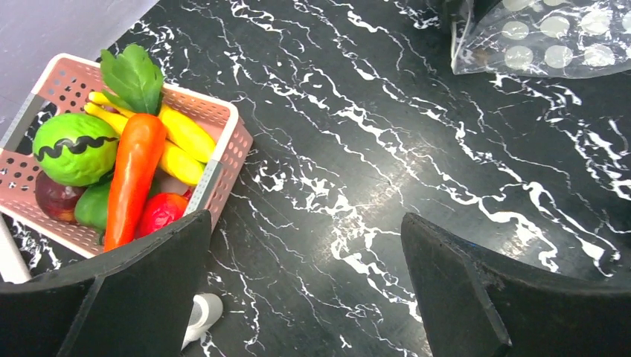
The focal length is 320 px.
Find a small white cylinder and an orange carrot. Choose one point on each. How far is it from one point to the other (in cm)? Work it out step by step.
Small white cylinder: at (201, 313), depth ≈ 32.9 cm
Orange carrot: at (135, 171), depth ≈ 34.1 cm
Difference in the image plane ≈ 16.4 cm
Depth difference = 34.1 - 32.9 = 1.2 cm
Total distance = sqrt(difference in the image plane^2 + depth difference^2) = sqrt(16.4^2 + 1.2^2) = 16.4 cm
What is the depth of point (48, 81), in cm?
42.0
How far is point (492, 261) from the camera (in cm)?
8.8
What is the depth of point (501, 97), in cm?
37.7
